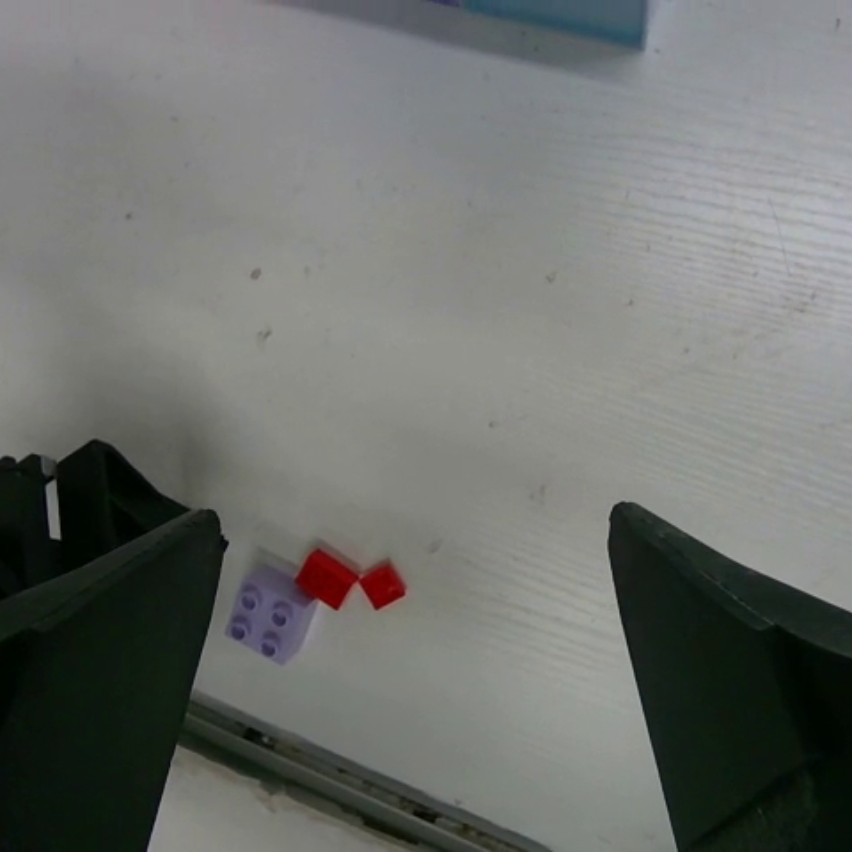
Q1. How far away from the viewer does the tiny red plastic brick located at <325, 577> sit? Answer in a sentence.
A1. The depth is 12.3 inches.

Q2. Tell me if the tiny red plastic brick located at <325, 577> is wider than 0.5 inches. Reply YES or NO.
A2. YES

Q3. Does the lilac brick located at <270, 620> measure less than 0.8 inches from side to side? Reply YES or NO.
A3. NO

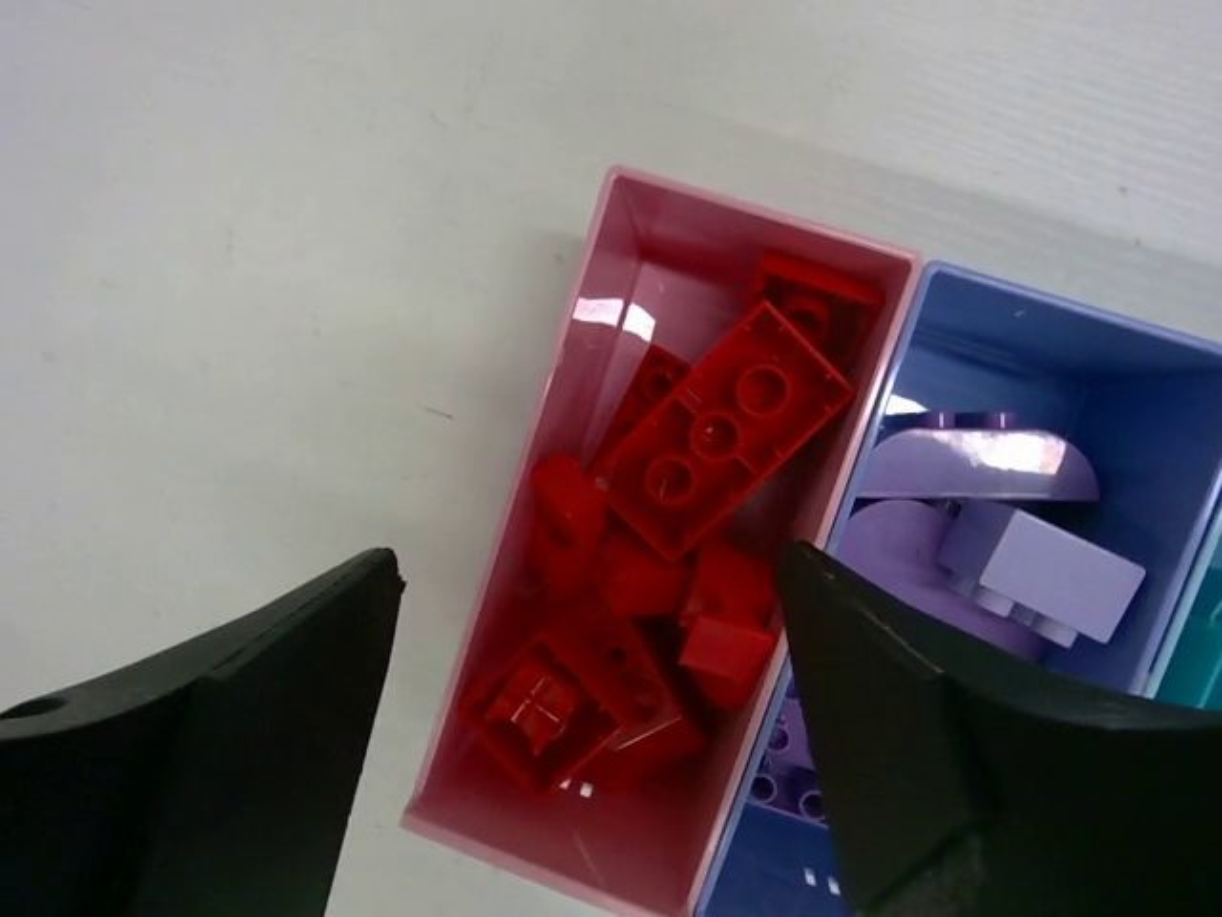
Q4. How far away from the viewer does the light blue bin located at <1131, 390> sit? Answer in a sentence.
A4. The depth is 7.8 inches.

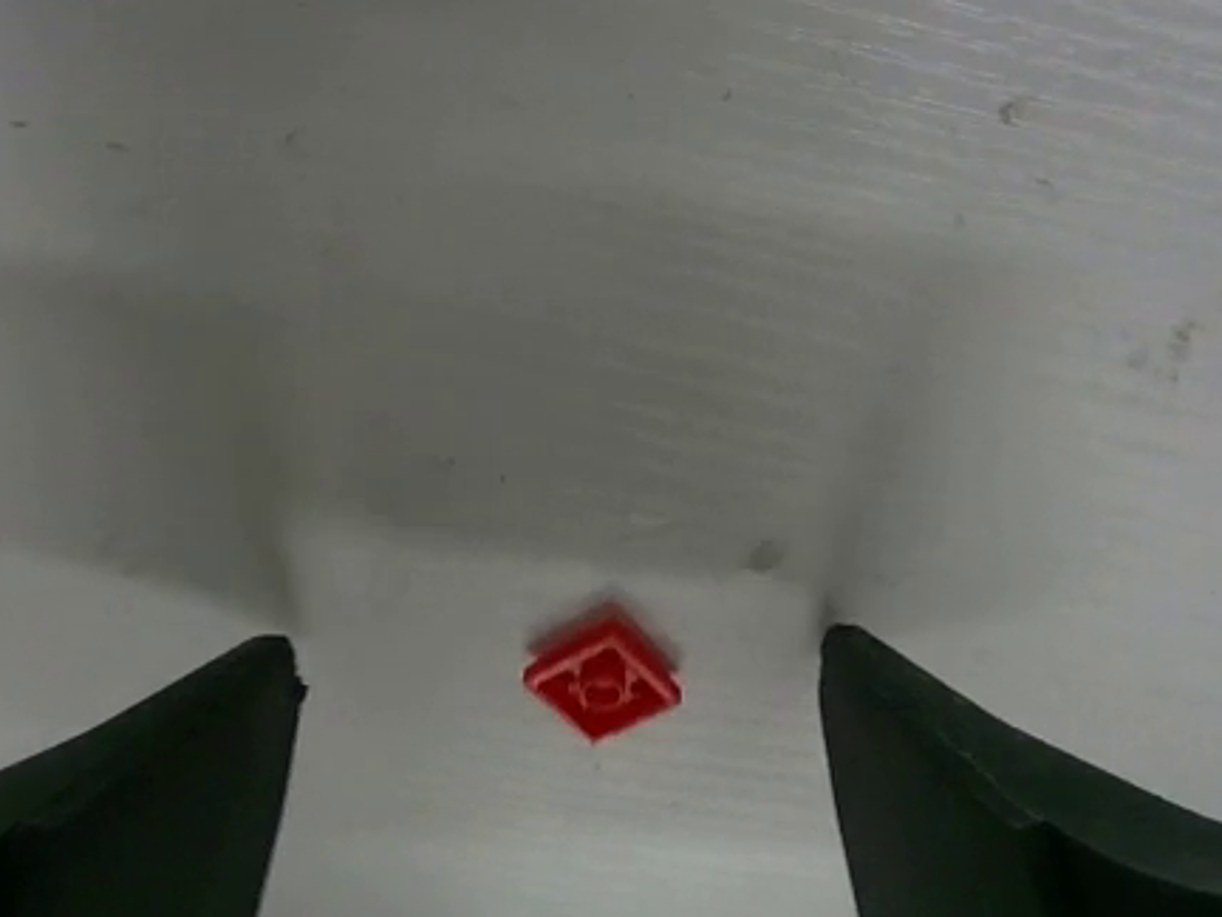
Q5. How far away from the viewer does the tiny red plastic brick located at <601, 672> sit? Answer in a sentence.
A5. The depth is 6.0 inches.

